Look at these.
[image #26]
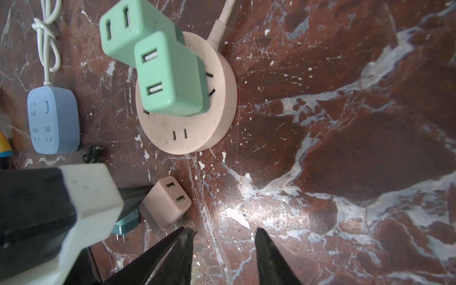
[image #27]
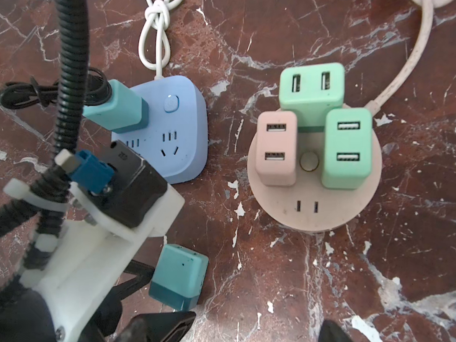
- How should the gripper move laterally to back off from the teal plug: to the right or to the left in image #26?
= right
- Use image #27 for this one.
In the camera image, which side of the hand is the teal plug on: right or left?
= right
